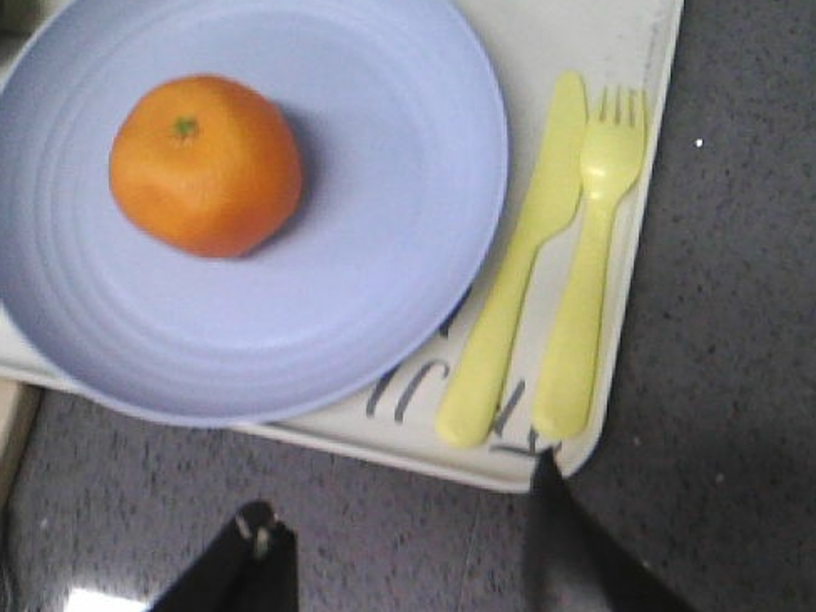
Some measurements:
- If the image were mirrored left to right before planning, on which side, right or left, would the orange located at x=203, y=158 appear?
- right
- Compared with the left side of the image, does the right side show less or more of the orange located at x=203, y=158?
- less
